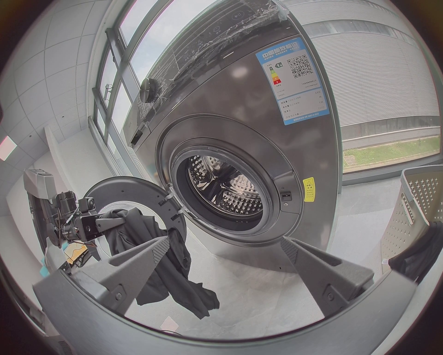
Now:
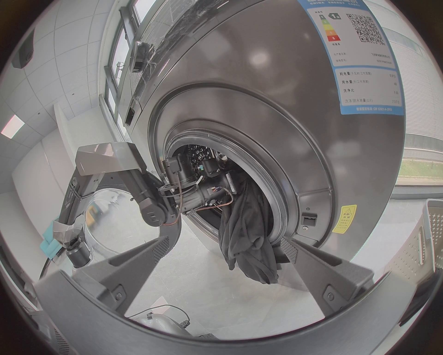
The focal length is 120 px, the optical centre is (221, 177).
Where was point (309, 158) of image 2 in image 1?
[274, 154]
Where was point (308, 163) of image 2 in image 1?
[274, 157]
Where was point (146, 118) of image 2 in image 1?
[155, 138]
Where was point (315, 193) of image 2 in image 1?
[284, 175]
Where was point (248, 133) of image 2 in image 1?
[235, 144]
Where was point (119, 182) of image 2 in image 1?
[129, 194]
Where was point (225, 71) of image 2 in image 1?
[217, 107]
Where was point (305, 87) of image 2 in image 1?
[263, 114]
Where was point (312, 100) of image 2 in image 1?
[268, 120]
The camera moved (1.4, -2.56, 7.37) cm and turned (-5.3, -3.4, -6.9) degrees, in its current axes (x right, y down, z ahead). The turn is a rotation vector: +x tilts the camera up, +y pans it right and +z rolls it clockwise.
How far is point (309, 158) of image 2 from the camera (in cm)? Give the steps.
Match in image 1: (274, 154)
Lens distortion: too large to triangulate
Depth by eye ≈ 10.1 cm
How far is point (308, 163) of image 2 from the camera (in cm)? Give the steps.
Match in image 1: (274, 157)
Lens distortion: too large to triangulate
Depth by eye ≈ 10.5 cm
